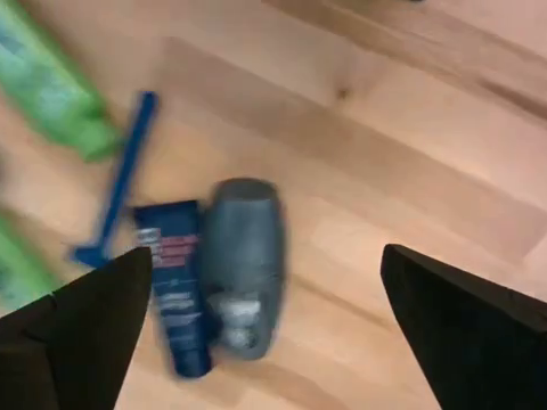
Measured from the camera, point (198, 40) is 18.3 centimetres away.
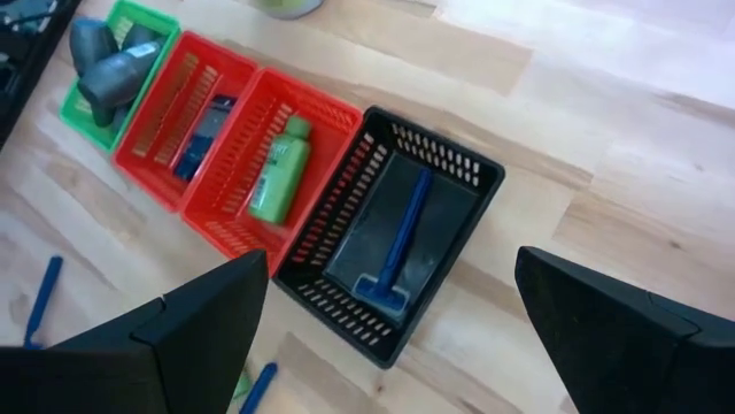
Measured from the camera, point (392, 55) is 34.6 centimetres away.
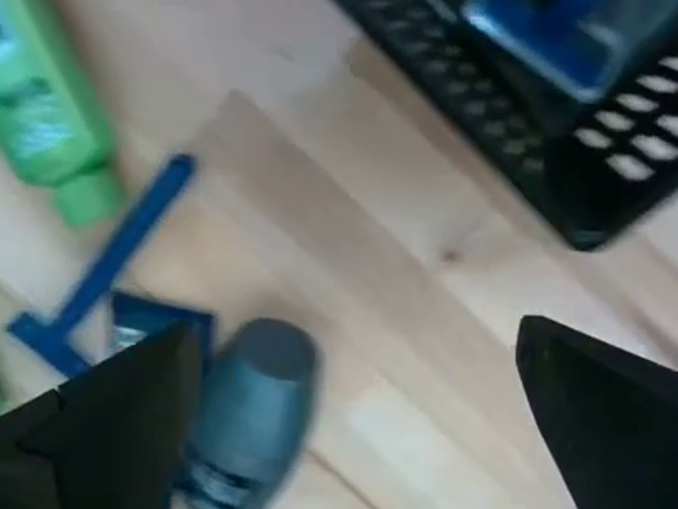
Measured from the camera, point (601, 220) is 12.8 centimetres away.
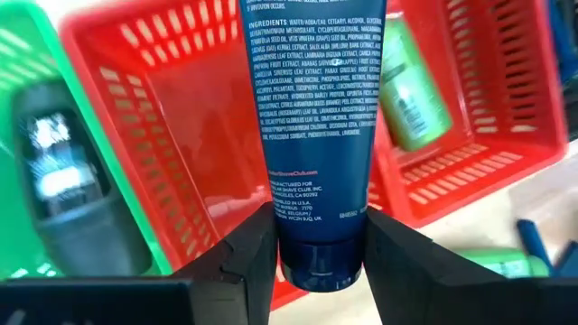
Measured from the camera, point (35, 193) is 13.4 centimetres away.
